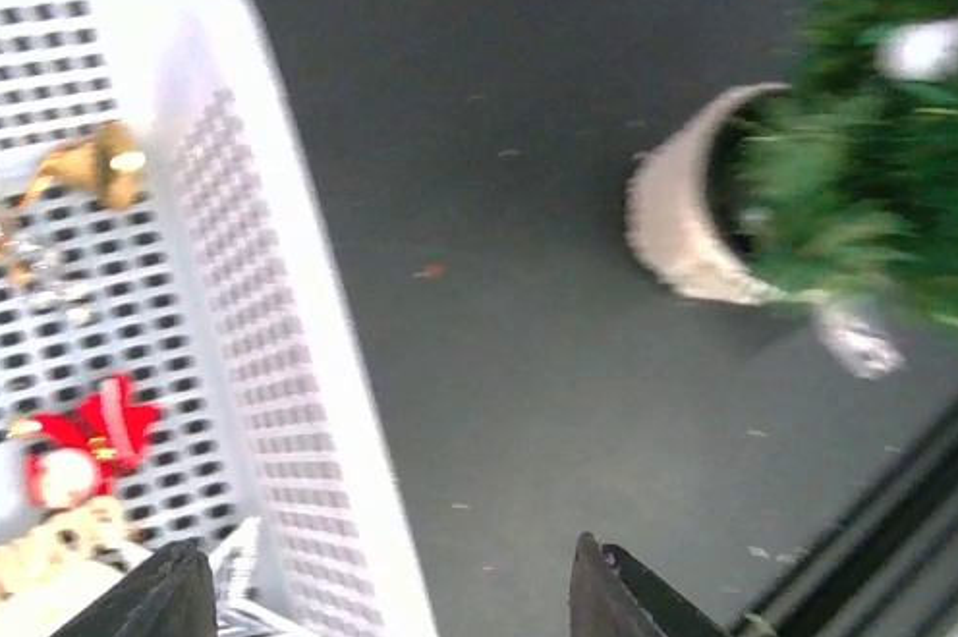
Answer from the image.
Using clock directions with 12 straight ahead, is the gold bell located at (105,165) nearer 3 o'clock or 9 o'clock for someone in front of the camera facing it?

3 o'clock.

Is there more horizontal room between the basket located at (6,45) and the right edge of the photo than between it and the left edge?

Yes.

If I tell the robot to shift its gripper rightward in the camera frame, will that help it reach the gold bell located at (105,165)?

No.

